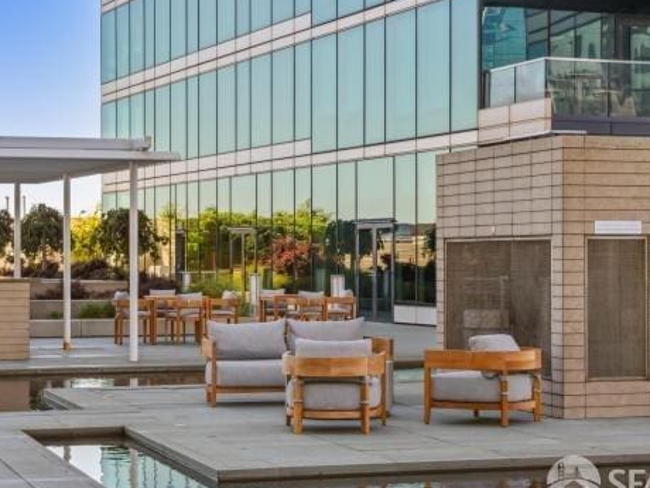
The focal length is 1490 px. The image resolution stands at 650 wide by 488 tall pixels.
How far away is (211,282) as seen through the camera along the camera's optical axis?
38.7 m

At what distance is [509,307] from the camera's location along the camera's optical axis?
16713 millimetres

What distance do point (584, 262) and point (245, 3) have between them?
109 ft

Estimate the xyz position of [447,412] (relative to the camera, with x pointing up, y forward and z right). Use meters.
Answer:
(-1.83, 16.19, 1.33)

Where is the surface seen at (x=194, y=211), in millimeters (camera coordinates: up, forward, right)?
(1134, 51875, -4558)

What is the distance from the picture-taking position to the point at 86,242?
56104mm

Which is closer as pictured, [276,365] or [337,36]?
[276,365]

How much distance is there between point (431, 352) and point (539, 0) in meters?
20.8

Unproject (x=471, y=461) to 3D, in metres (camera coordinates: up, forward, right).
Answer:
(-1.79, 12.22, 1.20)

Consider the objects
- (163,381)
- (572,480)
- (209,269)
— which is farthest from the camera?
(209,269)

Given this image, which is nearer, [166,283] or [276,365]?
[276,365]

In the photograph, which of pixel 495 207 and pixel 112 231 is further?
pixel 112 231

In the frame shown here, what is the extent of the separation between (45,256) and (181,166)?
5768 mm

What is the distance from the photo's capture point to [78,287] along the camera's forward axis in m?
37.4

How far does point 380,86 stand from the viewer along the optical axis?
126 ft

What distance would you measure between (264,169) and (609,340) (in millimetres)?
30559

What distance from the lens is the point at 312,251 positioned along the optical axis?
139ft

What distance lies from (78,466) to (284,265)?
105 feet

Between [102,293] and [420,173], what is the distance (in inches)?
346

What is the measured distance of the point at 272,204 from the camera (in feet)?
149

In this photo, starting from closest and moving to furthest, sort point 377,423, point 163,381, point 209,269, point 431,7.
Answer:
point 377,423
point 163,381
point 431,7
point 209,269

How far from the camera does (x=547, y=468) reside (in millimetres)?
12295

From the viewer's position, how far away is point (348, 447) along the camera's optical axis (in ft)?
43.1
